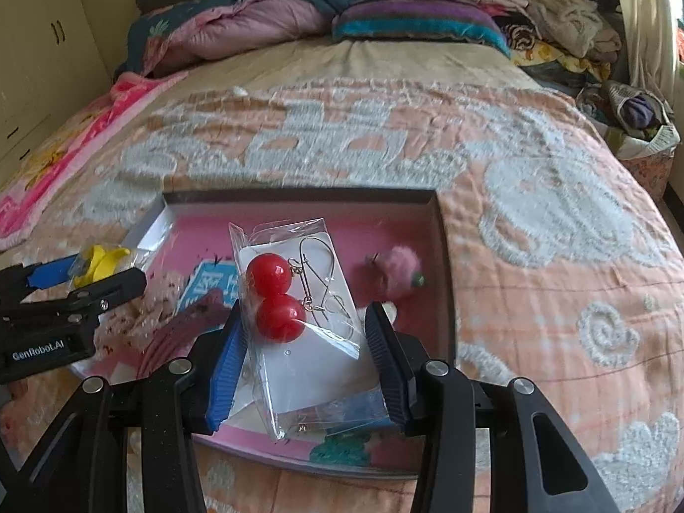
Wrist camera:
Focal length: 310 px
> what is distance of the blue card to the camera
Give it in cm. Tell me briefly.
27.2 cm from the camera.
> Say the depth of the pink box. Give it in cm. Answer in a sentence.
The depth is 28.2 cm.
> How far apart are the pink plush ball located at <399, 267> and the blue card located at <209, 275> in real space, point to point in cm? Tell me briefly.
About 17.1 cm.
